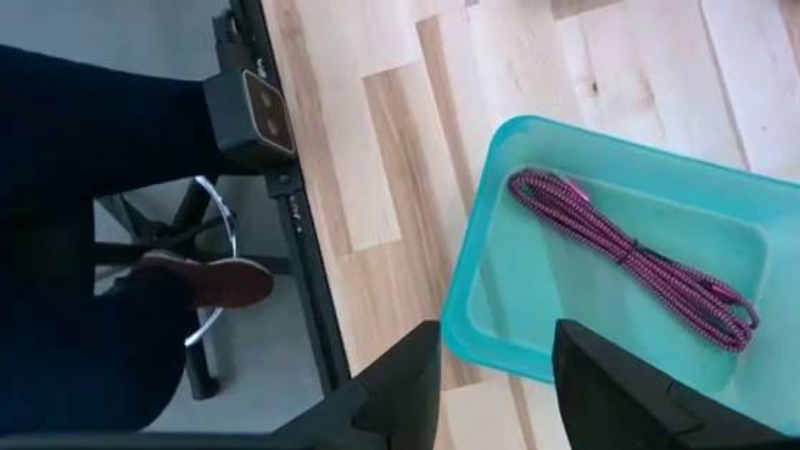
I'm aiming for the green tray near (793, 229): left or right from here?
Right.
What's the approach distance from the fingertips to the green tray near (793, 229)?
Approx. 6.1 inches.
